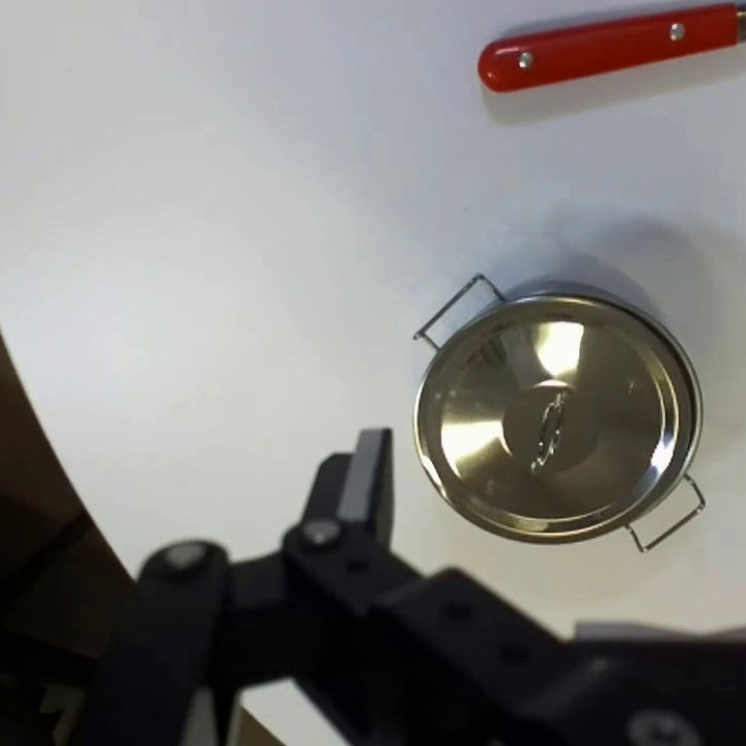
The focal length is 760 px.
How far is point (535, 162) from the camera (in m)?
0.283
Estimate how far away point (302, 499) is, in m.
0.349
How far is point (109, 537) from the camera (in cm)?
36.7
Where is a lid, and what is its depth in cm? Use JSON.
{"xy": [557, 421], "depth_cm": 28.2}
